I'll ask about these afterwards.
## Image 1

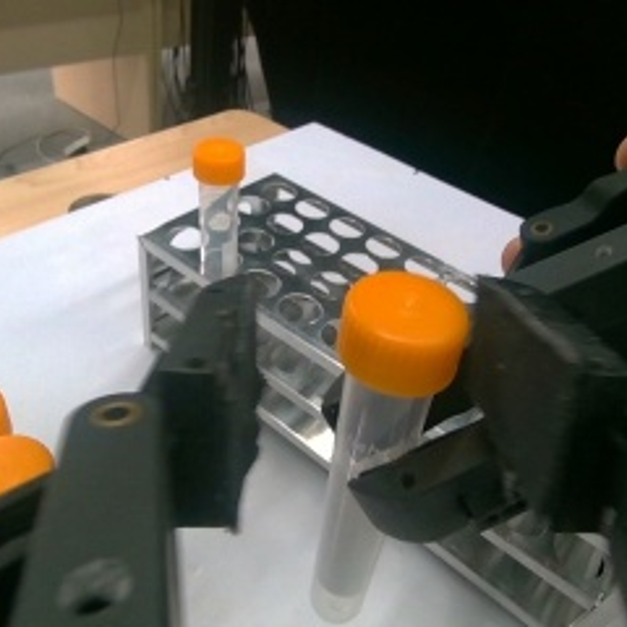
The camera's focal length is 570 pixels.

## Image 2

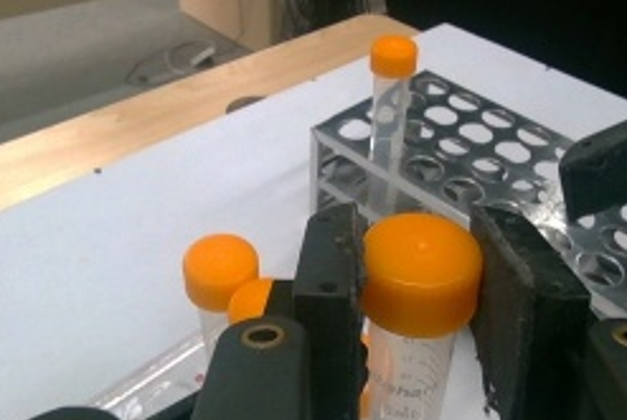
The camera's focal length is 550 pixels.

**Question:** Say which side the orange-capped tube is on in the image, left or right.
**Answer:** right

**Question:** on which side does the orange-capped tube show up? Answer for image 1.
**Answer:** left

